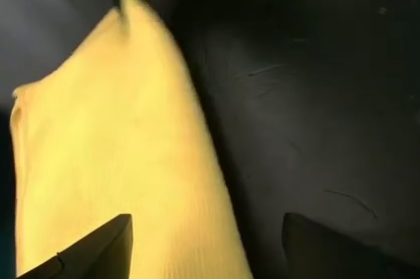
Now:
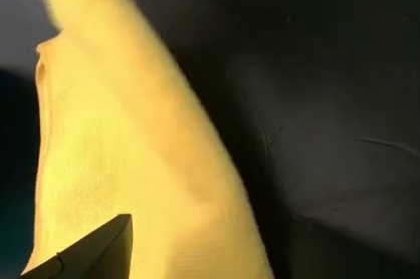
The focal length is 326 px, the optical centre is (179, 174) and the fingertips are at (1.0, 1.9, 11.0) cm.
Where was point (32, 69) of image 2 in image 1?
[8, 112]
